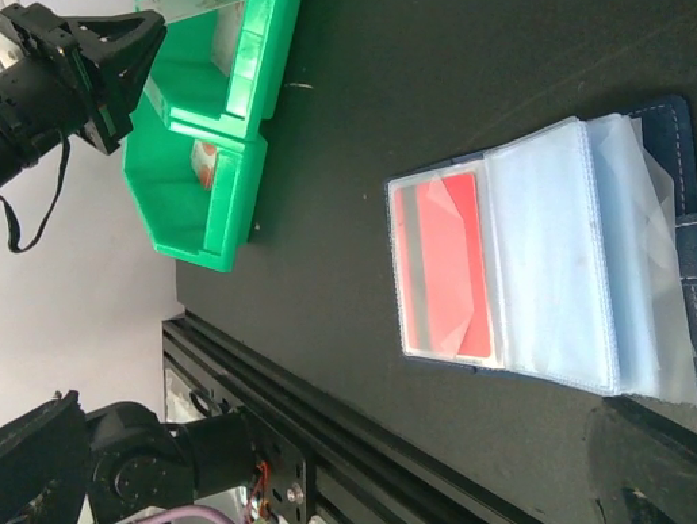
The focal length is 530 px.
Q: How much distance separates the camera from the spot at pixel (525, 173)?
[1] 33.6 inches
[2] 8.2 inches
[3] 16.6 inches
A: 2
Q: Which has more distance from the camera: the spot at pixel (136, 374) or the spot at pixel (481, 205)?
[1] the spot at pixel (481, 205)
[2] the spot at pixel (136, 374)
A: 2
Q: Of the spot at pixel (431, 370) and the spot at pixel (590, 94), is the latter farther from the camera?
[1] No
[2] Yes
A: 1
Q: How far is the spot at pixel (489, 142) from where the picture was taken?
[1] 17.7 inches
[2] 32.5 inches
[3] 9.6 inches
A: 3
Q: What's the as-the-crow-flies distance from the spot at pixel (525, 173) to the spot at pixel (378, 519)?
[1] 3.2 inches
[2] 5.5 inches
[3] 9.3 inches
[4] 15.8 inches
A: 3
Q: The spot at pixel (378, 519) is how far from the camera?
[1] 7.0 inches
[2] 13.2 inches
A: 2
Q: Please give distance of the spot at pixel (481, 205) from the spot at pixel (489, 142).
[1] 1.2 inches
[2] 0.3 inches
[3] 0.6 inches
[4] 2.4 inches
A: 1
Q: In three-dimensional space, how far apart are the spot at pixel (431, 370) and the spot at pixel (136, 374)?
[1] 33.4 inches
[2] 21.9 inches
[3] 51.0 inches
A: 2
